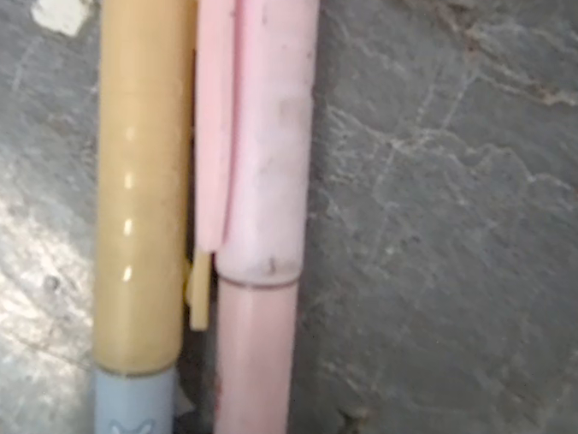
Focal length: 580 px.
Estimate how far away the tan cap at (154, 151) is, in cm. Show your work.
Physical size ≈ 1.3 cm
Edges: (98, 150), (190, 152)
Apparent size = sqrt((190 - 98)^2 + (152 - 150)^2) = 92 px
Depth = focal length * physical size / apparent size = 580 * 1.3 / 92 = 8.2 cm
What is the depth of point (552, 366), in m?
0.10
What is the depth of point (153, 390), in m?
0.09
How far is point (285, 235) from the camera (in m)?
0.08
